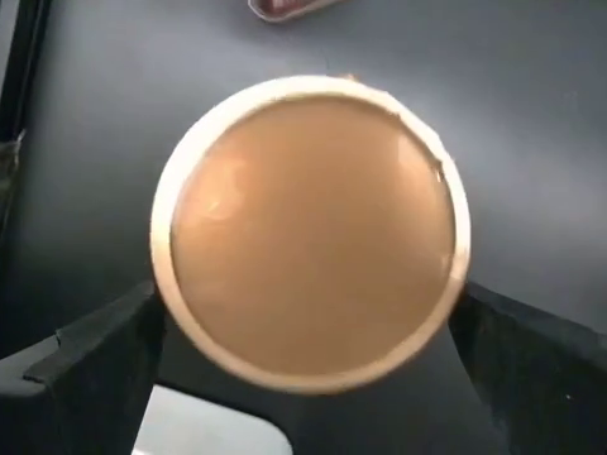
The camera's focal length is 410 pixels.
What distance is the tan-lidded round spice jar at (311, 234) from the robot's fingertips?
2.8 centimeters
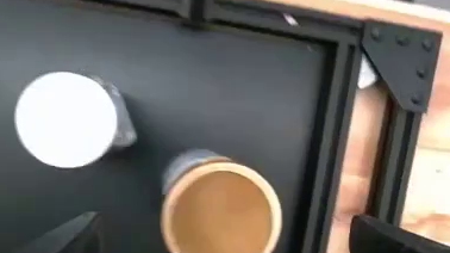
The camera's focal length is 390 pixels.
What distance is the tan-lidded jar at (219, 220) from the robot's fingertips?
8.4 centimeters
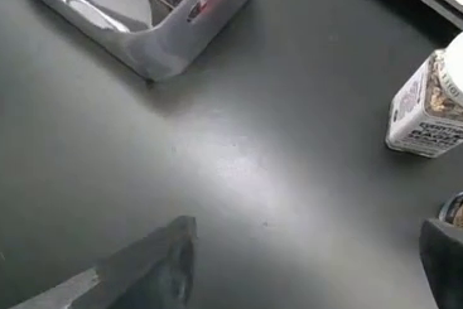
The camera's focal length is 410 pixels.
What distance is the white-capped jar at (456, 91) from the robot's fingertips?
14.9 centimeters
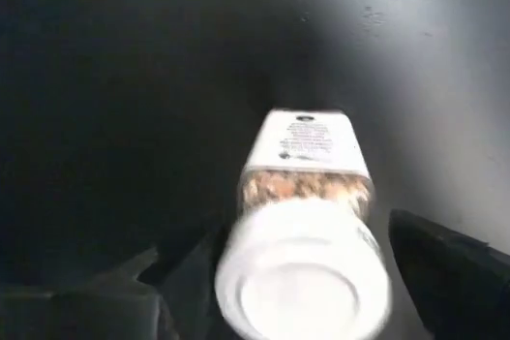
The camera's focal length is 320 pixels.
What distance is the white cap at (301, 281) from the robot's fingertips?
3.9 centimeters
